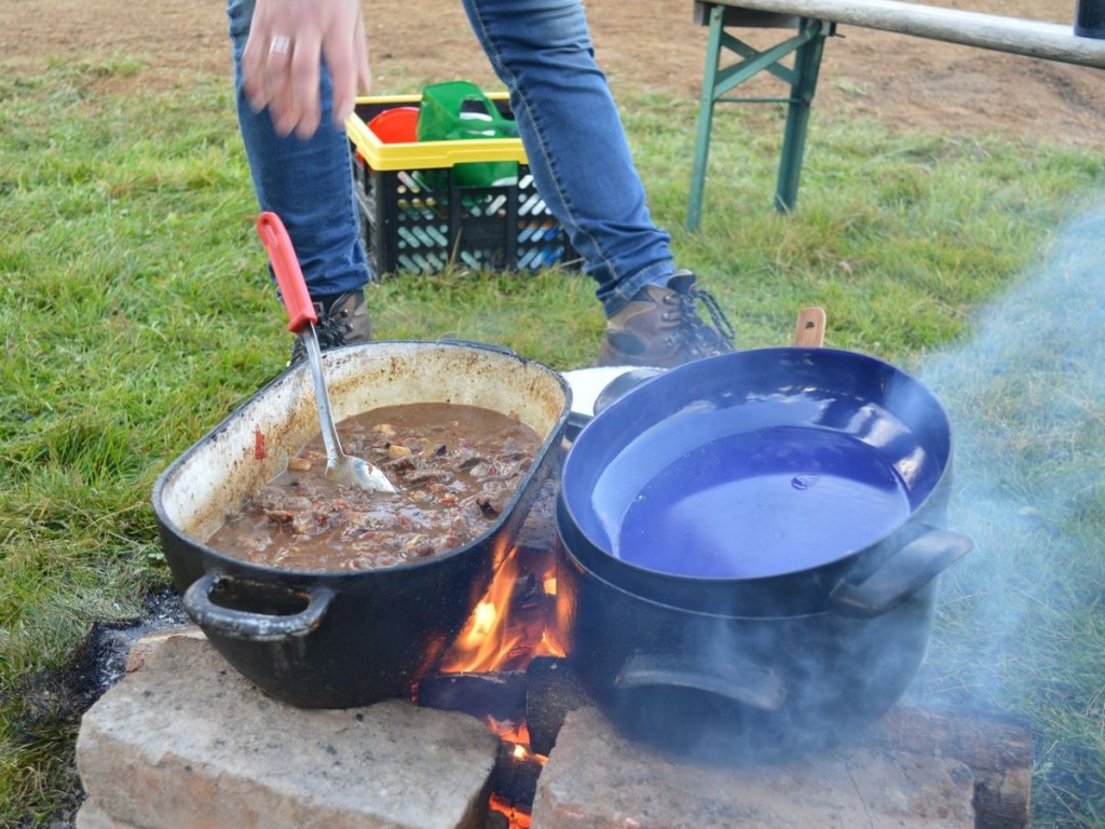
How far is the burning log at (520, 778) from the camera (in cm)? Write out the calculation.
Endpoints: (524, 750), (509, 807)
Real span ≈ 9.0 cm
Span in the image = sqrt((524 - 509)^2 + (807 - 750)^2) = 59 px
Focal length ≈ 1090 px
Distance from the camera = focal length * real span / span in the image = 1090 * 9.0 / 59 = 166.3 cm
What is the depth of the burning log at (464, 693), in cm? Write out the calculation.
Endpoints: (416, 697), (526, 697)
Real span ≈ 17.6 cm
Span in the image = 526 - 416 = 110 px
Distance from the camera = focal length * real span / span in the image = 1090 * 17.6 / 110 = 174.4 cm
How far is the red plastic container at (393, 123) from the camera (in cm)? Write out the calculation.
Endpoints: (367, 124), (417, 124)
Real span ≈ 18.5 cm
Span in the image = 417 - 367 = 50 px
Distance from the camera = focal length * real span / span in the image = 1090 * 18.5 / 50 = 403.3 cm
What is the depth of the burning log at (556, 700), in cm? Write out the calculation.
Endpoints: (546, 656), (546, 756)
Real span ≈ 15.2 cm
Span in the image = 756 - 656 = 100 px
Distance from the camera = focal length * real span / span in the image = 1090 * 15.2 / 100 = 165.7 cm
